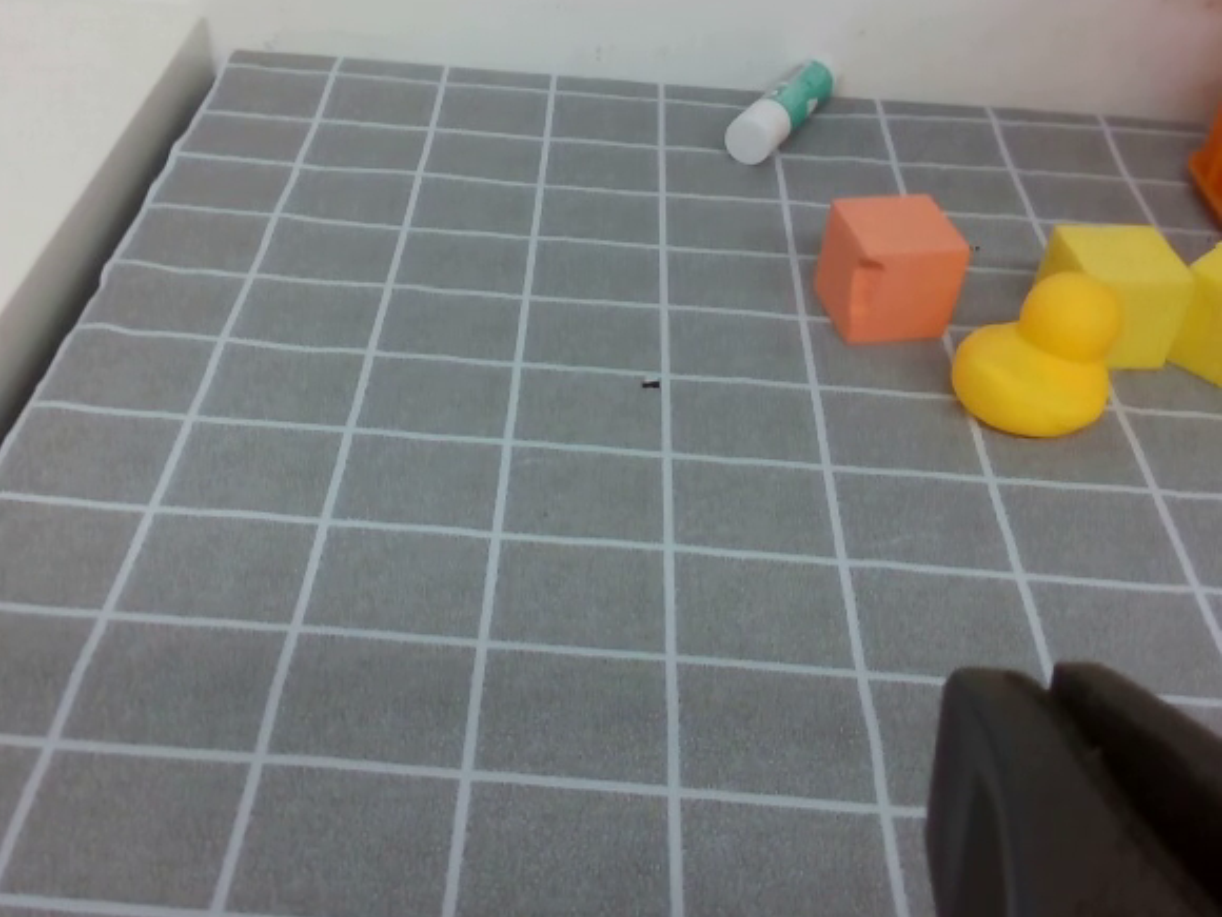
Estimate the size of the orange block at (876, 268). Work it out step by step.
Physical span ≈ 5.1 cm
Edge pixels: (818, 268), (966, 268)
Apparent span = 966 - 818 = 148 px
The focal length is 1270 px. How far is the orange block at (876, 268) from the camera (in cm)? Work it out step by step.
Distance from the camera = focal length × physical span / apparent span = 1270 × 5.1 / 148 = 43.8 cm
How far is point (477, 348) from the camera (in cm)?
43.6
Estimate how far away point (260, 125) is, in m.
0.550
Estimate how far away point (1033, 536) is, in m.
0.375
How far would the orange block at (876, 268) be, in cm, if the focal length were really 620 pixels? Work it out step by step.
Distance from the camera = focal length × physical span / apparent span = 620 × 5.1 / 148 = 21.4 cm
